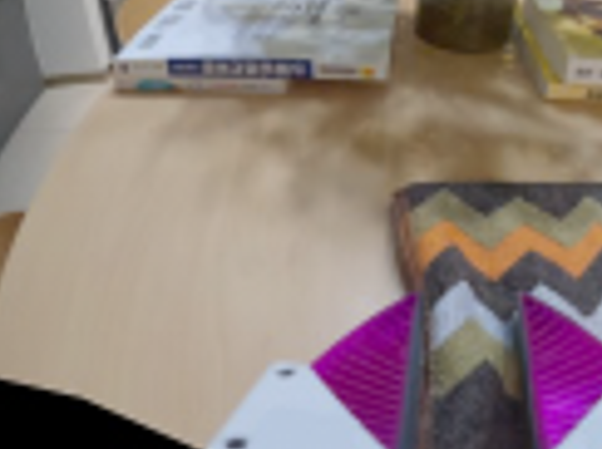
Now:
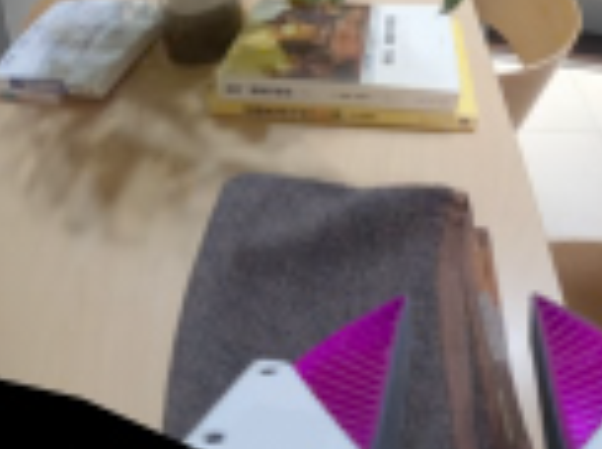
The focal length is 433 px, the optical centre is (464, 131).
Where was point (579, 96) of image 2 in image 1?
out of view
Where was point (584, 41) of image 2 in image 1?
out of view
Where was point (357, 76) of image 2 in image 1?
out of view
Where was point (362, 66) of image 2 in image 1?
out of view
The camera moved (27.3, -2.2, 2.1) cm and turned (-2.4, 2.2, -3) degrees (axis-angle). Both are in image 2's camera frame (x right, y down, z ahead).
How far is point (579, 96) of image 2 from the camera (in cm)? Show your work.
Same point in image 1: out of view, so can't triangulate
Estimated depth ≈ 185.3 cm
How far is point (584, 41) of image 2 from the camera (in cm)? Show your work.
Same point in image 1: out of view, so can't triangulate
Estimated depth ≈ 216.1 cm
